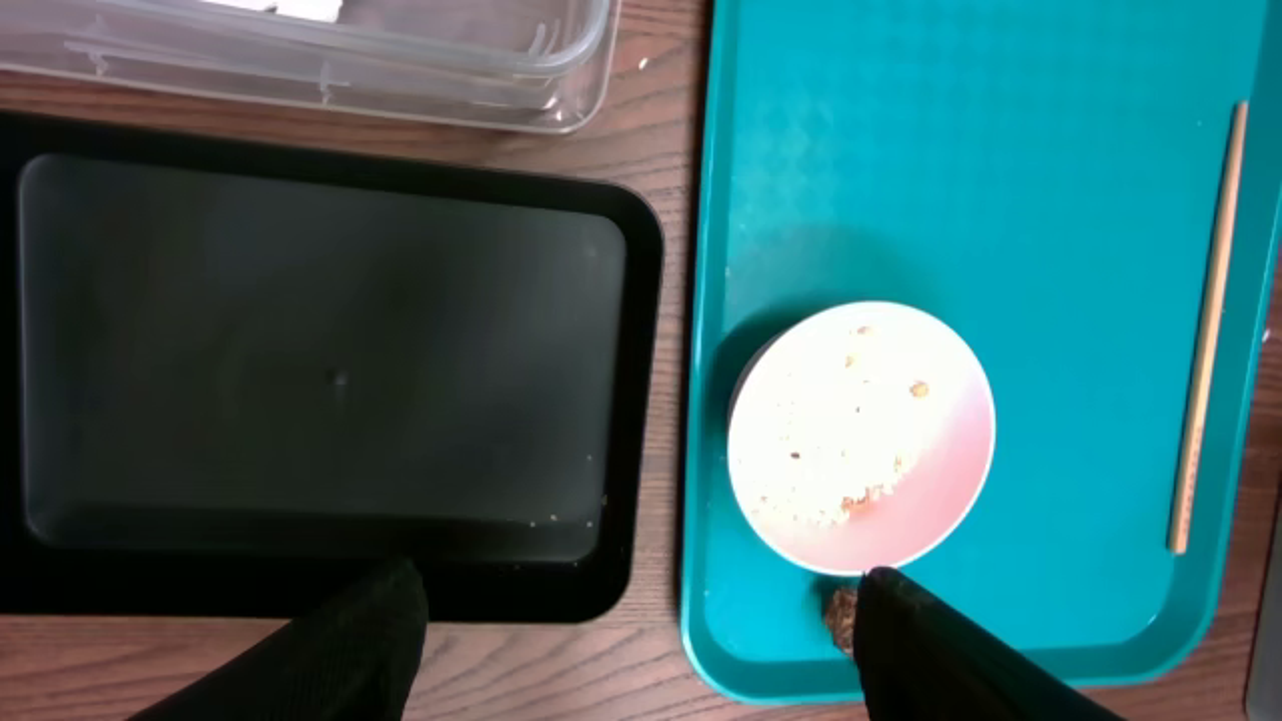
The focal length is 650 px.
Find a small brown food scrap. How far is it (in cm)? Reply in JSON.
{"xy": [838, 609], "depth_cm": 32.1}
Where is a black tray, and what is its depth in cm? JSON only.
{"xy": [335, 347], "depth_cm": 28.3}
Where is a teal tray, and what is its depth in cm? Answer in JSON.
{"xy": [964, 147], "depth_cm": 31.4}
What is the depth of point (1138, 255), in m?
0.34
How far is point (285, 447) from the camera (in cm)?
28.6
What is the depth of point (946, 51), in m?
0.30
